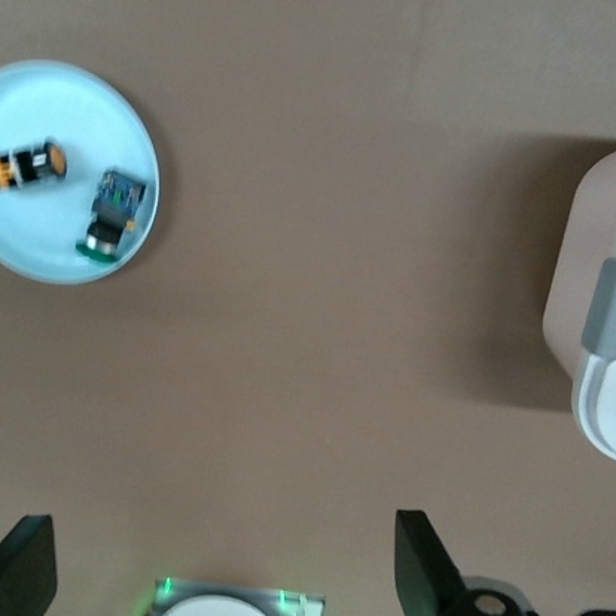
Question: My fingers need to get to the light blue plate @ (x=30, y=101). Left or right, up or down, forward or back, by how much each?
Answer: 19.0 centimeters left / 20.6 centimeters up / 34.2 centimeters forward

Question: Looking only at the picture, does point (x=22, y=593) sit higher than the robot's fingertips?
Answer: no

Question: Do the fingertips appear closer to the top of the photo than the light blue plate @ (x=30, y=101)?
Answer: no

